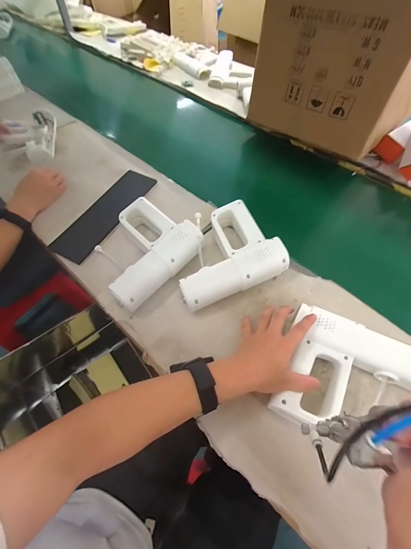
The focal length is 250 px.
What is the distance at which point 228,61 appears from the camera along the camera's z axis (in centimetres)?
110.0

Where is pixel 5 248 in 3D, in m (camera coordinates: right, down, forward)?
(-0.458, -0.060, 0.579)

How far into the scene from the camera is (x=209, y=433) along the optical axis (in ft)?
1.249

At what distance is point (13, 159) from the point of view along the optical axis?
73.1 centimetres

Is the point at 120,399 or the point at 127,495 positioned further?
the point at 127,495

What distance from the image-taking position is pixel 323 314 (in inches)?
16.60

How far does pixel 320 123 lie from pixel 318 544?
2.777 ft

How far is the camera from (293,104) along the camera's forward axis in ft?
2.302

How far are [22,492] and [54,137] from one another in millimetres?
983

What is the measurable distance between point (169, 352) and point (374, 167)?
0.784 meters

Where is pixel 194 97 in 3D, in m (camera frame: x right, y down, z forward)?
(-0.048, -0.760, 1.086)

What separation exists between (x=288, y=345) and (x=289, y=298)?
0.136 meters

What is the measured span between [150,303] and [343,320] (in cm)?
34.3

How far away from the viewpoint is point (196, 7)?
169.4 centimetres

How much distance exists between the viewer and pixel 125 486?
46.0 cm

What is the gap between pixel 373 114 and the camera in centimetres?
59.7

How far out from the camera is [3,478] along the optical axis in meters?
0.239

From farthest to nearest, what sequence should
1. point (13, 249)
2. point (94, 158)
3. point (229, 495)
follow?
point (94, 158) → point (13, 249) → point (229, 495)

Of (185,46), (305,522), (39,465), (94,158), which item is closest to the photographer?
(39,465)

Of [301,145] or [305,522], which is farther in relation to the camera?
[301,145]

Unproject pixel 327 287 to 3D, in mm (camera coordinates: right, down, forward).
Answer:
(244, 27, 505)

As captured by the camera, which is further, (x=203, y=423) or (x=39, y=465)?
(x=203, y=423)

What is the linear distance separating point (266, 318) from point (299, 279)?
0.150 m
